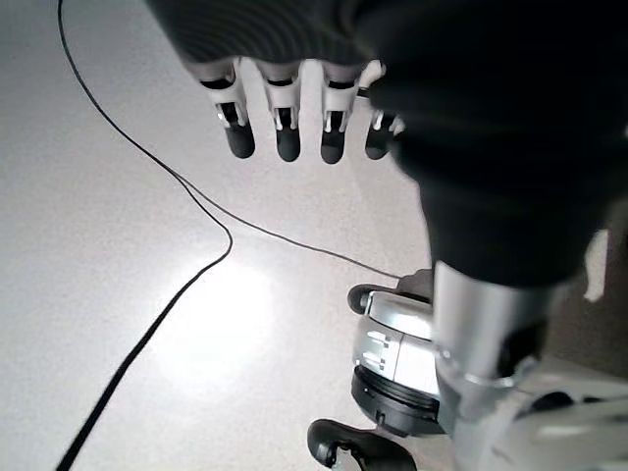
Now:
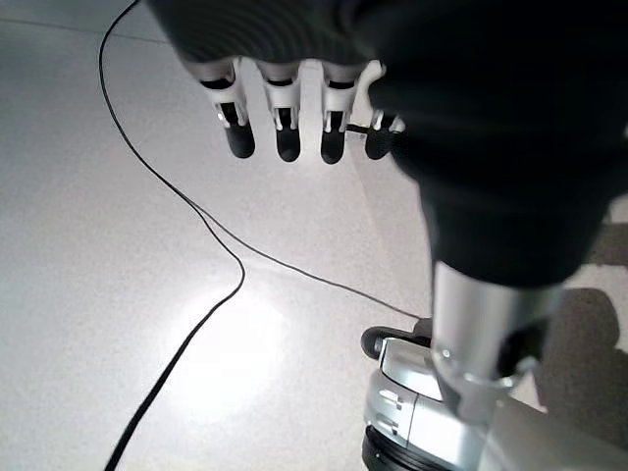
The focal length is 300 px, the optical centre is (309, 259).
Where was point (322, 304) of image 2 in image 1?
[308, 267]
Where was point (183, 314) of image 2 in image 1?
[171, 282]
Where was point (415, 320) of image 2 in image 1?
[399, 279]
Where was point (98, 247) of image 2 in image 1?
[76, 218]
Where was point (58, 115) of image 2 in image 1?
[19, 78]
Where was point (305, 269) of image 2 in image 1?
[292, 236]
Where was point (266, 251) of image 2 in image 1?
[252, 220]
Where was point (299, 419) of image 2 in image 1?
[291, 373]
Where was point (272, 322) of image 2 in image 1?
[260, 286]
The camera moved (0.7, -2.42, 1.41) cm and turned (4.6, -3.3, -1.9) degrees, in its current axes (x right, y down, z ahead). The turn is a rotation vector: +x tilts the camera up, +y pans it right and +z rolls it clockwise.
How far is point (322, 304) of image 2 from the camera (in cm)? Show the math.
In image 1: (308, 267)
Lens distortion: small
Corrected for the turn = (308, 267) rotated by (-4.6, 3.3, 1.9) degrees = (325, 291)
Shift in y = 291 - 304 = -13 px
Pixels from centre = 291 - 259 = 32 px
Depth = (focal length · move down - pixels from centre · move ahead) / shift = (300 · (-2.42) - 32 · 1.41) / (-13) = (-726 - 45.12) / (-13) = -771.12 / (-13) = 59.3 cm
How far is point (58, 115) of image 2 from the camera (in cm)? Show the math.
In image 1: (19, 78)
Lens distortion: small
Corrected for the turn = (19, 78) rotated by (-4.6, 3.3, 1.9) degrees = (67, 109)
Shift in x = 67 - 58 = 9 px, too small to triangulate
Depth by eye ≈ 84.4 cm
